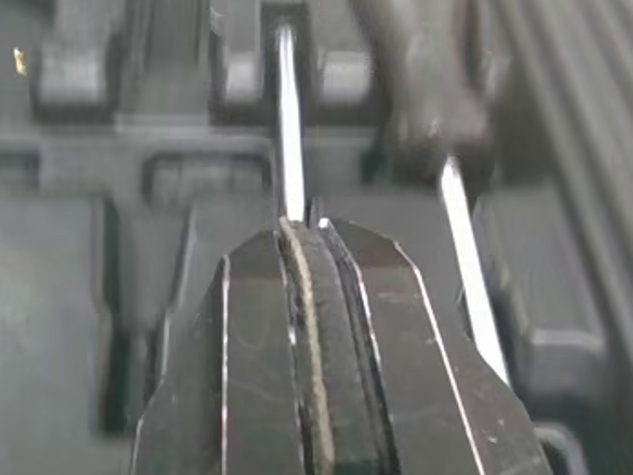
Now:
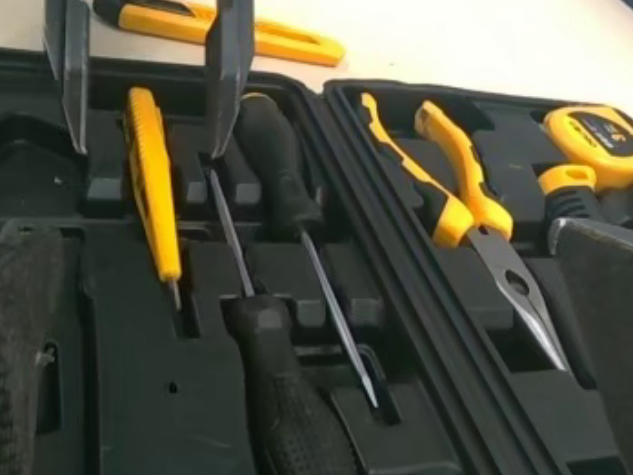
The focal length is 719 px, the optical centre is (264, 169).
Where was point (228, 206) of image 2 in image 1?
[301, 105]
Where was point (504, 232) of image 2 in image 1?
out of view
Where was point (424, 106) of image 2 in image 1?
out of view
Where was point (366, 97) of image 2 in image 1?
out of view
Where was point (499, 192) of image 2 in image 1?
out of view
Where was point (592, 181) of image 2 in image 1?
out of view
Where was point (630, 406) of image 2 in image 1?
on the gripper
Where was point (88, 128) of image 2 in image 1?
out of view
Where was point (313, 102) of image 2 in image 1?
out of view
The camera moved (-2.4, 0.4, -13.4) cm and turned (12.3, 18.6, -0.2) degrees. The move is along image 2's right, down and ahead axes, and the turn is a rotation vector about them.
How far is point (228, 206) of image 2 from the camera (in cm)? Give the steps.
Same point in image 1: (301, 105)
Lens distortion: small
Corrected for the turn = (301, 105) rotated by (-12.3, -18.6, 0.2) degrees = (61, 262)
Parallax in x = 61 − 228 = -167 px
Pixels from centre = 61 − 264 = -203 px
Depth = (focal length × move right − pixels from centre × move ahead) / parallax = (719 × (-2.4) − (-203) × (-13.4)) / (-167) = (-1725.6 − 2720.2) / (-167) = -4445.8 / (-167) = 26.6 cm
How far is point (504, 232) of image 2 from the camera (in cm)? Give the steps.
Same point in image 1: out of view, so can't triangulate
Depth by eye ≈ 28.3 cm
